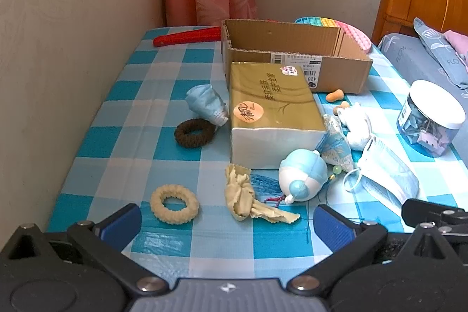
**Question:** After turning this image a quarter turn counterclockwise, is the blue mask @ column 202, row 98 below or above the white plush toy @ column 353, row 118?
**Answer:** Below

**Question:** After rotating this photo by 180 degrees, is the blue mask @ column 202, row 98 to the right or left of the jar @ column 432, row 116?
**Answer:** Right

